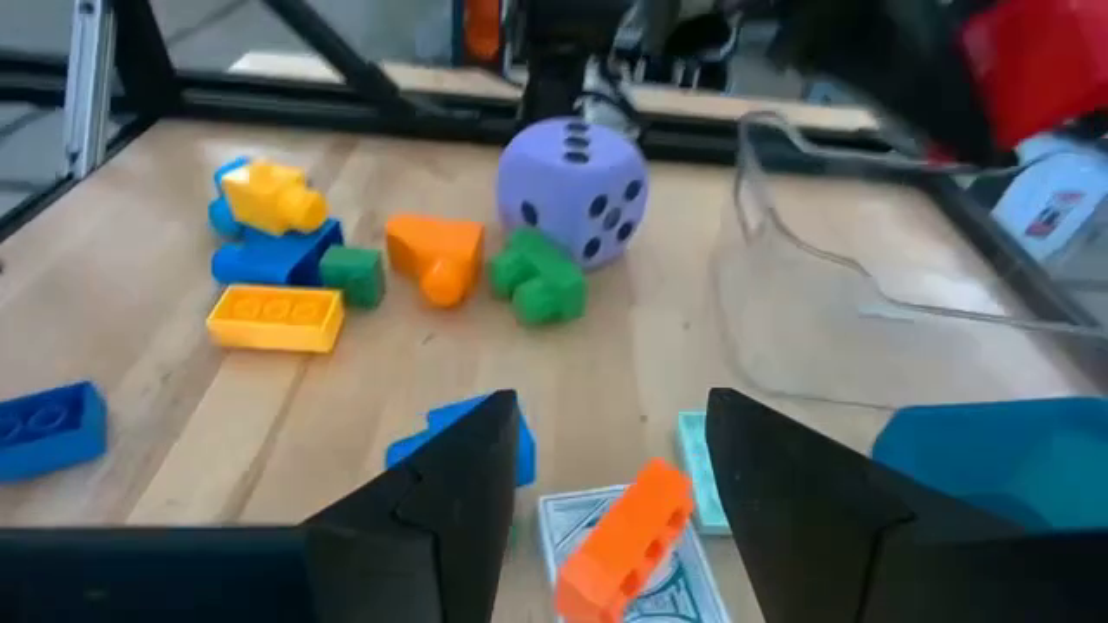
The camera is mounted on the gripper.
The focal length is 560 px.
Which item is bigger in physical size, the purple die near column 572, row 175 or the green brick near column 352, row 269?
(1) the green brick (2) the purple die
(2) the purple die
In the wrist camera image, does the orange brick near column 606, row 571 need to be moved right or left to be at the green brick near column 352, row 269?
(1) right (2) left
(2) left
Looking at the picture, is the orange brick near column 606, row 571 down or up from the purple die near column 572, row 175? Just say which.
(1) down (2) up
(1) down
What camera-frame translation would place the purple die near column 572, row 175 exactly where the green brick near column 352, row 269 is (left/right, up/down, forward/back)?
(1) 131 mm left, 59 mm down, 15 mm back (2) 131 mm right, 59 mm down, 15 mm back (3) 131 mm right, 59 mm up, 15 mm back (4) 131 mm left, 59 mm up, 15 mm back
(1) 131 mm left, 59 mm down, 15 mm back
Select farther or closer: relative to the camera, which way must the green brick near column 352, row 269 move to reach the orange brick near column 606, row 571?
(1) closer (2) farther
(1) closer
